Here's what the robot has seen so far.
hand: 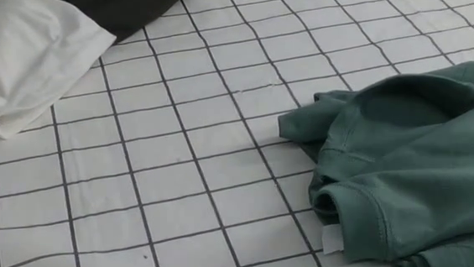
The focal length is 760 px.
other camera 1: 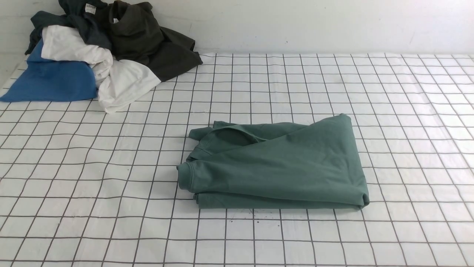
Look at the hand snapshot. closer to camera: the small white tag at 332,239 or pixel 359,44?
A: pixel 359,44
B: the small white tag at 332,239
B
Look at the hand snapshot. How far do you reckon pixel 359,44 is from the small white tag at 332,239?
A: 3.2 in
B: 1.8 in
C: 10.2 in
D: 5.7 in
C
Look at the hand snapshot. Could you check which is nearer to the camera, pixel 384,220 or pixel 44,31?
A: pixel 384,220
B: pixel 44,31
A
